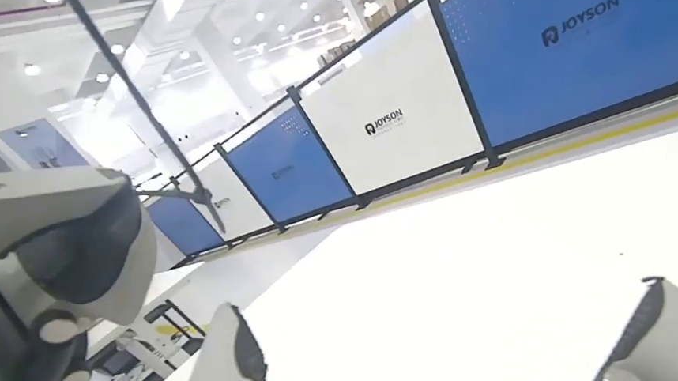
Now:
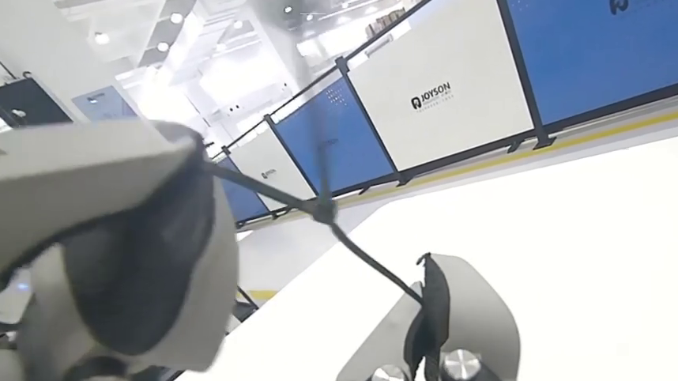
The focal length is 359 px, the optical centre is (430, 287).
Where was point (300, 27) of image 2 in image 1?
[250, 57]
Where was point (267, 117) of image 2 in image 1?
[218, 146]
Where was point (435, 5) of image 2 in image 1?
[383, 37]
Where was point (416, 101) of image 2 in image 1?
[369, 127]
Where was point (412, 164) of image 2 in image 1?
[369, 188]
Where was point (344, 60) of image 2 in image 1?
[296, 89]
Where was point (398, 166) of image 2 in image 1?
[356, 190]
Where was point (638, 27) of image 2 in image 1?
[569, 57]
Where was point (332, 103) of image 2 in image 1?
[285, 131]
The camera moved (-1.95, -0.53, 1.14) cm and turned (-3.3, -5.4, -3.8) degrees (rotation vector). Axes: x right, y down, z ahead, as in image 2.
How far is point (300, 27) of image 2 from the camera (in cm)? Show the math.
Same point in image 1: (250, 57)
Lens distortion: small
With the camera's turn undone = (250, 57) rotated by (3.3, 5.4, 3.8) degrees = (300, 26)
Shift in y = 26 - 27 = -1 px, too small to triangulate
Depth by eye: about 574.3 cm
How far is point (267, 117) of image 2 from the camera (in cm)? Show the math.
Same point in image 1: (218, 146)
Lens distortion: small
With the camera's turn undone = (218, 146) rotated by (3.3, 5.4, 3.8) degrees = (267, 117)
Shift in x = 267 - 267 = 0 px, too small to triangulate
Depth by eye: about 360.5 cm
